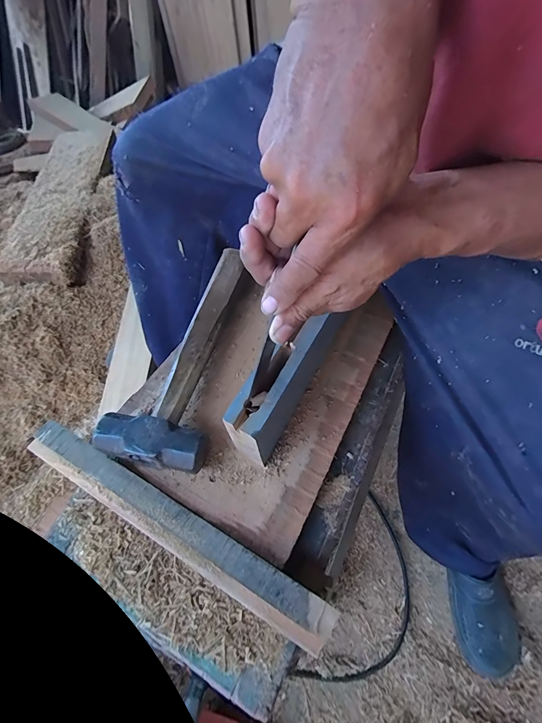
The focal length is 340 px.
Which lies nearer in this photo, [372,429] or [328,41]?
[328,41]

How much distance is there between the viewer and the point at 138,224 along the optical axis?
1.805 feet

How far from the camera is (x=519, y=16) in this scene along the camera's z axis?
15.3 centimetres

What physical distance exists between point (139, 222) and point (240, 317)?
0.250m

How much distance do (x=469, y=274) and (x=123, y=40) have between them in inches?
83.23

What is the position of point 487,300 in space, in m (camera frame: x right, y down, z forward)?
(0.198, -0.056, 0.312)

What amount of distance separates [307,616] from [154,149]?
54.7 centimetres

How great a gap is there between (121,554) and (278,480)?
162 millimetres

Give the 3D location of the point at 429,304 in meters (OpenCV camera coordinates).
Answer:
(0.154, -0.056, 0.333)

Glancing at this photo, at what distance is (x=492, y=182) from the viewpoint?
221mm

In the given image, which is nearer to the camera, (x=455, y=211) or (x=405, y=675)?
(x=455, y=211)

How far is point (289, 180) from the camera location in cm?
16.8

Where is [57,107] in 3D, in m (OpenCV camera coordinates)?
(-0.966, -1.150, 1.546)

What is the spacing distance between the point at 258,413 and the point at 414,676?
658mm

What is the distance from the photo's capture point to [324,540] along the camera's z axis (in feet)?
1.054

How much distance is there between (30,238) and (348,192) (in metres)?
0.899

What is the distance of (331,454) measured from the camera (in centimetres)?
34.5

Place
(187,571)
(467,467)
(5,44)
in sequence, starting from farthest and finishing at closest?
(5,44) → (467,467) → (187,571)

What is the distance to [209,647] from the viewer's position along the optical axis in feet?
0.915

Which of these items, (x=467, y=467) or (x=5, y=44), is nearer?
(x=467, y=467)

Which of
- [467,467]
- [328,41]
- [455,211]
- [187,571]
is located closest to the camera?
[328,41]

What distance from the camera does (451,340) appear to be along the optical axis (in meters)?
0.324

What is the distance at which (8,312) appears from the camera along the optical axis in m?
0.741
